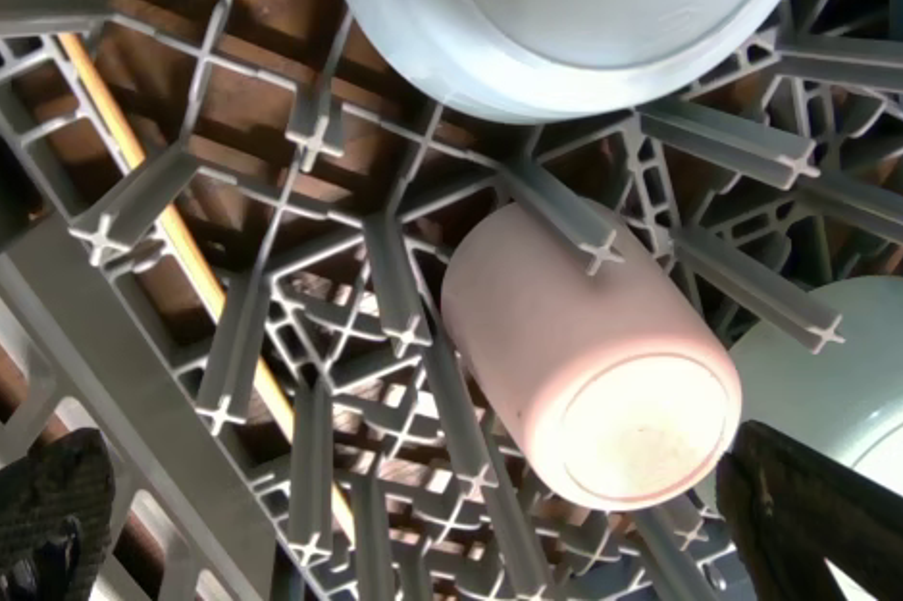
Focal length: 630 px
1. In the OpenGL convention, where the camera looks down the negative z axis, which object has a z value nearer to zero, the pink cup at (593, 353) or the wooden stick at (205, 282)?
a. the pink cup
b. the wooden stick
a. the pink cup
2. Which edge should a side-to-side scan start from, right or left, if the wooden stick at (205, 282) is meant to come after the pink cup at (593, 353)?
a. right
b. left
a. right
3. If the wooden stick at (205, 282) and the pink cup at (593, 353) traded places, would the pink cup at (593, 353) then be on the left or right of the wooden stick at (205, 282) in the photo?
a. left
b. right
a. left
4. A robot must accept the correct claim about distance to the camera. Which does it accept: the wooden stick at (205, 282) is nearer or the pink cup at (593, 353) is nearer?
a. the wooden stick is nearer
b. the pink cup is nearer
b. the pink cup is nearer
